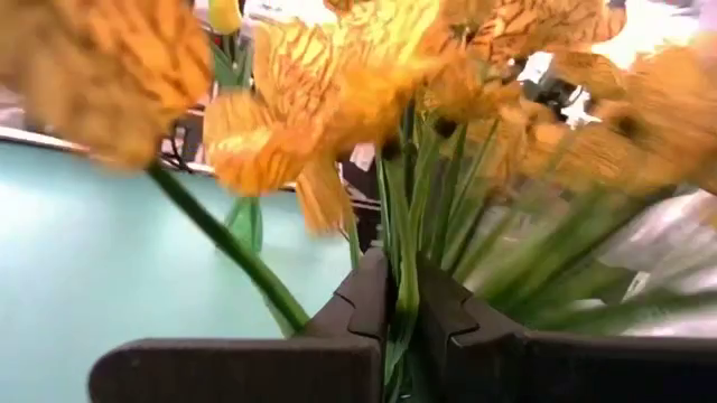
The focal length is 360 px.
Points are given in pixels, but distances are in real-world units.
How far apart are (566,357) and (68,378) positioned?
0.336m

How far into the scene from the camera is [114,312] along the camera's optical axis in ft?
1.054

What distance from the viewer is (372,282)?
0.261 feet

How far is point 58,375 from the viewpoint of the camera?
256 millimetres

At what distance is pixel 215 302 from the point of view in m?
0.373

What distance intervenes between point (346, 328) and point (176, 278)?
38.8cm

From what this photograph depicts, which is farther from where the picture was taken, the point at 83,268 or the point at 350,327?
the point at 83,268

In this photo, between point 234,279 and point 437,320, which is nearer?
point 437,320

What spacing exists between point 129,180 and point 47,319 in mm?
326

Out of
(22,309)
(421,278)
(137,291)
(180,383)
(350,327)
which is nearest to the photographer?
(180,383)

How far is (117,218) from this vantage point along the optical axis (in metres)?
0.460

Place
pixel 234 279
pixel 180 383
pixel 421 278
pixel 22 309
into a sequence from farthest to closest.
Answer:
1. pixel 234 279
2. pixel 22 309
3. pixel 421 278
4. pixel 180 383

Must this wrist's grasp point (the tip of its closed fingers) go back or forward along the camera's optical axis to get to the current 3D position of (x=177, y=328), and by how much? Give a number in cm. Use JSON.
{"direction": "forward", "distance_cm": 21.7}

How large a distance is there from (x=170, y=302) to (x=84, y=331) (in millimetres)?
72

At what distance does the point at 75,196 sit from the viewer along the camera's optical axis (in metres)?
0.479

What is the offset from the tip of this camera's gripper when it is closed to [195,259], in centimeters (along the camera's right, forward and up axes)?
(-20.8, 32.3, -4.6)

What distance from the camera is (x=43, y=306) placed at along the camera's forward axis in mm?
305

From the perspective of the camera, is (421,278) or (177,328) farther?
(177,328)

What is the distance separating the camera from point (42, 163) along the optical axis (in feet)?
1.749

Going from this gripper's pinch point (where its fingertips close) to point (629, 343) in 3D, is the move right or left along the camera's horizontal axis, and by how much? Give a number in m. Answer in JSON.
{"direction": "right", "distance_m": 0.017}

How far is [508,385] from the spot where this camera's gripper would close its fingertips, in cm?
6.8

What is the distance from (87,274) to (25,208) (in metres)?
0.155

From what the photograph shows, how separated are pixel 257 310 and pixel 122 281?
135 mm

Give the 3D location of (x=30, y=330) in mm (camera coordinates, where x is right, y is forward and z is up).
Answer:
(-258, 281, -99)

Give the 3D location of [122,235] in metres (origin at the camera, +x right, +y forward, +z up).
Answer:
(-0.286, 0.431, -0.037)

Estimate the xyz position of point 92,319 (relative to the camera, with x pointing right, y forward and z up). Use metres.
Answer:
(-0.230, 0.307, -0.098)

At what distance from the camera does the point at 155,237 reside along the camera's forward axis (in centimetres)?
44.6
